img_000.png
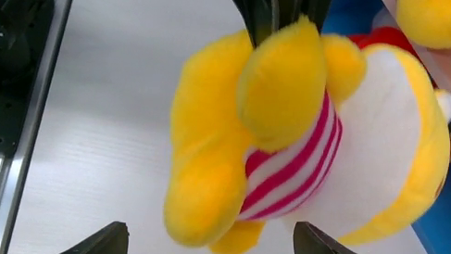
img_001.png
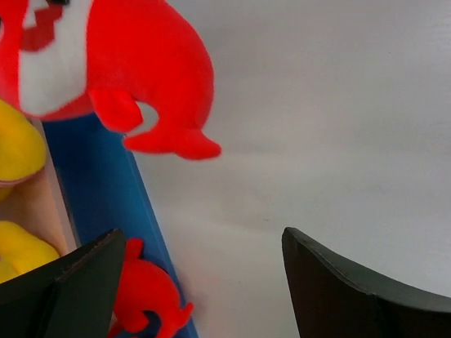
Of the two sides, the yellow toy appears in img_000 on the right.
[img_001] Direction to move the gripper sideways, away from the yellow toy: right.
